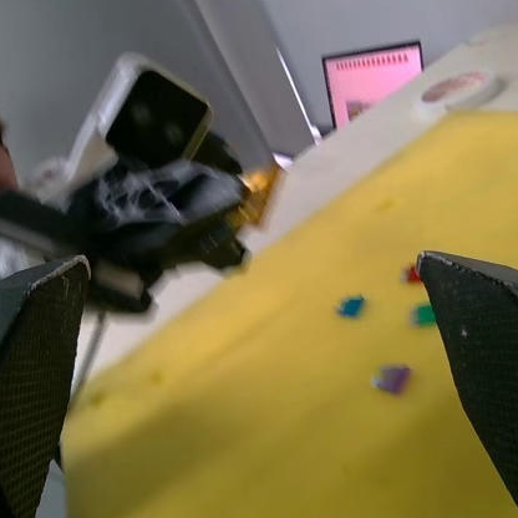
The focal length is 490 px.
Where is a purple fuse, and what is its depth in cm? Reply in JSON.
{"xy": [391, 379], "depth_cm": 29.0}
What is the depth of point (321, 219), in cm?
52.0
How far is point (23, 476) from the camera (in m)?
0.07
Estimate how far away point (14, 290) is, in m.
0.07
